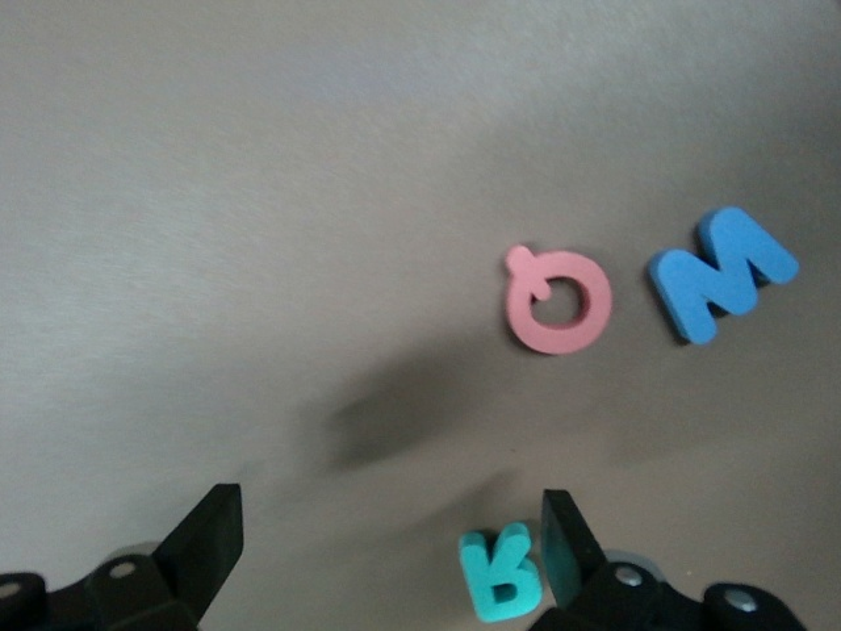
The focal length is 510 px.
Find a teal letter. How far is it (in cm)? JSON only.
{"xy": [503, 579], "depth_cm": 17.8}
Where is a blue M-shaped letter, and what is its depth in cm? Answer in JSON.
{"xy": [740, 246], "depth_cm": 15.3}
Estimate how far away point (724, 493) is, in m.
0.179
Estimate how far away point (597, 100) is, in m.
0.151
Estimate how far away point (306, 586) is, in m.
0.192
